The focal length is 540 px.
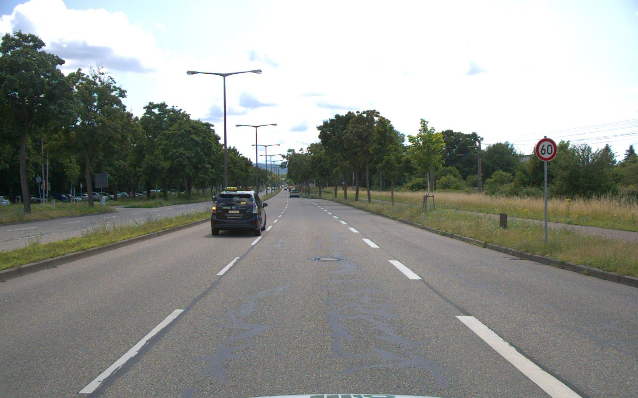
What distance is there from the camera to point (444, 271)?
436 inches

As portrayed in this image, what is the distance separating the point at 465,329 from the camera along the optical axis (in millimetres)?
6328

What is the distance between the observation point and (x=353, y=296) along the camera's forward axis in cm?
818

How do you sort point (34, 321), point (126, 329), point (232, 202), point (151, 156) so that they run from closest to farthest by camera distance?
point (126, 329) < point (34, 321) < point (232, 202) < point (151, 156)

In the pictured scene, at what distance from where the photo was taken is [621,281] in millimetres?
10351

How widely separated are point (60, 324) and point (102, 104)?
45.5 m

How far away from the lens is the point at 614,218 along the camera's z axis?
77.4 feet

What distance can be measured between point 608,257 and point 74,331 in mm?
10501

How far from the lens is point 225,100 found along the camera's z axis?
40533mm

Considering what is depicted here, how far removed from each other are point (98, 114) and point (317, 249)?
3801 cm

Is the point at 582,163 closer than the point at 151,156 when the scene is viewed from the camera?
Yes

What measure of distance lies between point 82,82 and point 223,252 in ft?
128

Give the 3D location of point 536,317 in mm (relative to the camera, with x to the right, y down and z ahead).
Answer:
(2784, 1519, 7037)

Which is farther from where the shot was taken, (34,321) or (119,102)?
(119,102)

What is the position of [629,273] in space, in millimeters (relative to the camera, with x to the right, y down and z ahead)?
(5951, 1441, 10463)

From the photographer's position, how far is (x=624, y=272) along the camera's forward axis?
10465 mm

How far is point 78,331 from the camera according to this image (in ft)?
19.7

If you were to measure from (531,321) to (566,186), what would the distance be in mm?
41319

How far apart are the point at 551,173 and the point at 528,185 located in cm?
358

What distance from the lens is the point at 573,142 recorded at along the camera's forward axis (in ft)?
147

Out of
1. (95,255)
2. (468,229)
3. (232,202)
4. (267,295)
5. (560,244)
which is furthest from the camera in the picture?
(468,229)

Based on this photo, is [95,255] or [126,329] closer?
[126,329]

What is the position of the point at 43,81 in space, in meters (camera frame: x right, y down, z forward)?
(-19.28, -7.51, 36.80)
